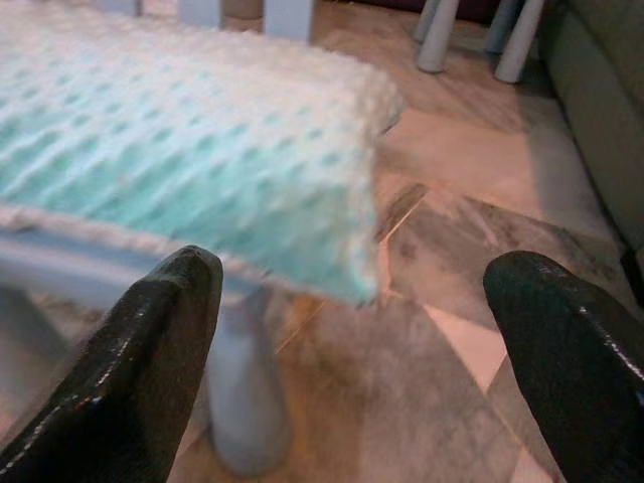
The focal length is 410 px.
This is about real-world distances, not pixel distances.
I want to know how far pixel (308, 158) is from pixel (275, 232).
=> approx. 4.8 centimetres
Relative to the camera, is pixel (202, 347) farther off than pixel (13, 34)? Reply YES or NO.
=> NO
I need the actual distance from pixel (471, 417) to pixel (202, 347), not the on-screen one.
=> approx. 55.5 centimetres
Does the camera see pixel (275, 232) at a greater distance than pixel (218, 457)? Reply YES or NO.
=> NO
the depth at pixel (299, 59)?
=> approx. 32.3 centimetres
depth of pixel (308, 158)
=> approx. 23.6 centimetres
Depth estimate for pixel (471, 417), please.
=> approx. 54.9 centimetres
